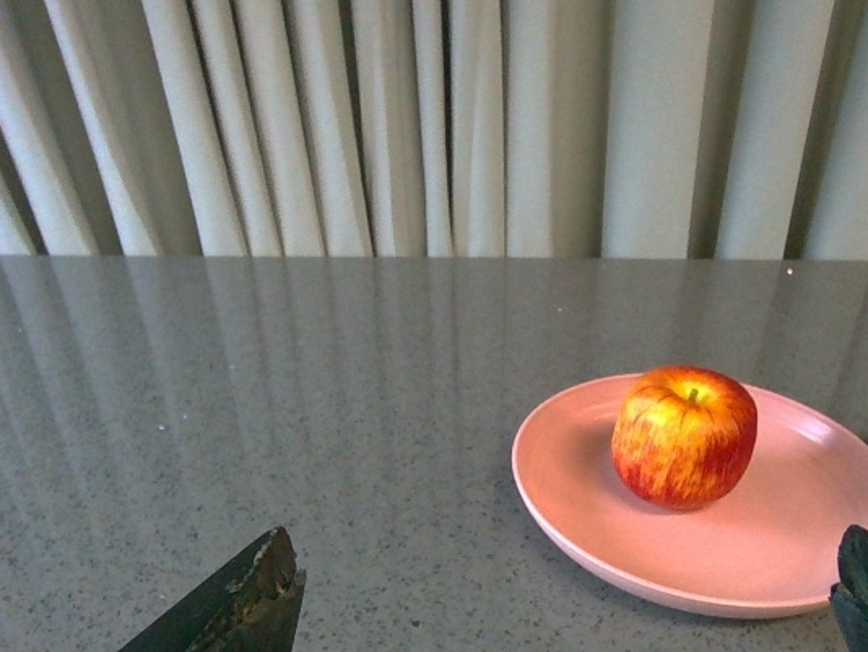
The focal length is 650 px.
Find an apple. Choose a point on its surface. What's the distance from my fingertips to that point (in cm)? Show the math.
Where the fingertips would meet: pixel (553, 536), depth ≈ 10.2 cm
Apple: pixel (685, 436), depth ≈ 30.2 cm
Forward = object depth - fingertip depth = 30.2 - 10.2 = 20.0 cm
Right of the fingertips ≈ 7.9 cm
Down from the fingertips ≈ -0.4 cm
Distance = √(forward² + right² + down²) = √(20.0² + 7.9² + (-0.4)²) = 21.5 cm
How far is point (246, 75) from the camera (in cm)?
62.3
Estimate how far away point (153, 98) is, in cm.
64.9
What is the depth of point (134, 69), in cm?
63.7
